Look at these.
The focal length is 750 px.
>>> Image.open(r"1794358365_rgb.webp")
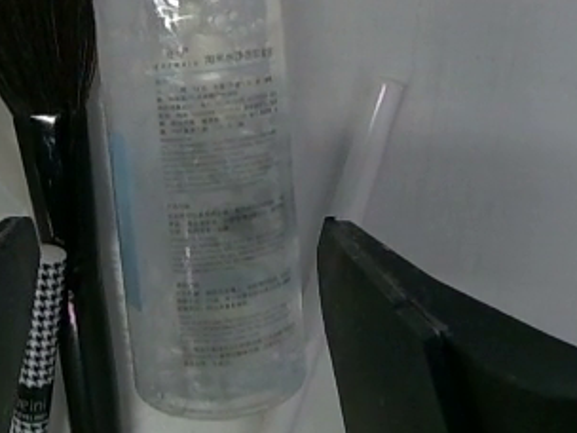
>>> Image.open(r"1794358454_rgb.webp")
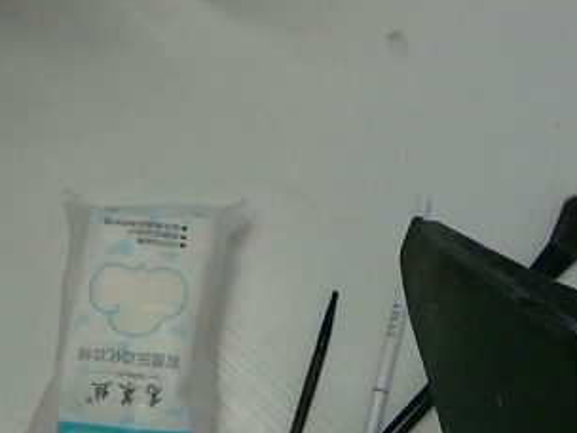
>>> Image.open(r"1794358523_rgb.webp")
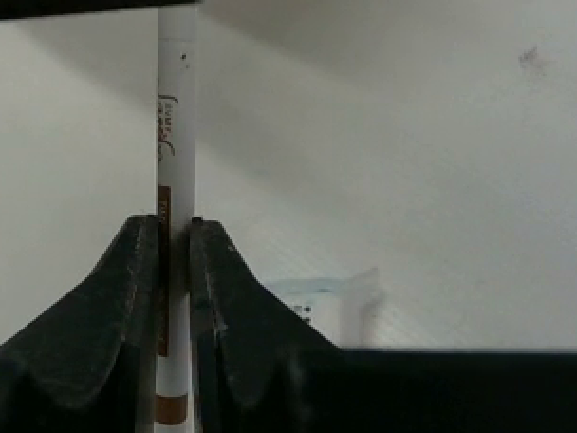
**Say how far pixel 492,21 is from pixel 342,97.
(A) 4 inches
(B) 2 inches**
A

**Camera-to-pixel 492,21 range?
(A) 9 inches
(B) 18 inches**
B

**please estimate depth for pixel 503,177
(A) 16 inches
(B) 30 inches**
A

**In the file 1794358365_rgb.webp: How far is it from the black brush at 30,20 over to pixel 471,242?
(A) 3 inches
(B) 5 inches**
B

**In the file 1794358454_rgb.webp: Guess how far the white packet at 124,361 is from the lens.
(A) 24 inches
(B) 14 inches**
B

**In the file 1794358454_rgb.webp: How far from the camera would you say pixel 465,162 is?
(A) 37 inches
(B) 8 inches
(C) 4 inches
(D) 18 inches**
D

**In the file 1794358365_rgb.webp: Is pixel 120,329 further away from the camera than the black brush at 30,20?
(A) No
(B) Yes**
B

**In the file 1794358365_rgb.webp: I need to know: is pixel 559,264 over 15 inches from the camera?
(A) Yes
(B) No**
B

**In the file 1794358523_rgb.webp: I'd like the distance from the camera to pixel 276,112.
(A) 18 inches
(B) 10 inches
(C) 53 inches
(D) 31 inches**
A

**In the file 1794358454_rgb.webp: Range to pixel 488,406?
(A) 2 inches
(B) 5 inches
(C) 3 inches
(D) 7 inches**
B

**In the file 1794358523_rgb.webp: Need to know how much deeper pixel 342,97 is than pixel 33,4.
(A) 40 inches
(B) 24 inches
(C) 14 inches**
C

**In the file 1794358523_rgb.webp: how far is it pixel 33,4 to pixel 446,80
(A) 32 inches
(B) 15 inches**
B

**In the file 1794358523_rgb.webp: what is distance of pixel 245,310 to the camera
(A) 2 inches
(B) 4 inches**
B

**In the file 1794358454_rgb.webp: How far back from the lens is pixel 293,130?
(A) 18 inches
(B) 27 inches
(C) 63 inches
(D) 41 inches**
A

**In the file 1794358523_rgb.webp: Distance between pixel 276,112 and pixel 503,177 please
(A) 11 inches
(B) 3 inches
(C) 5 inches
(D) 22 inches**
C

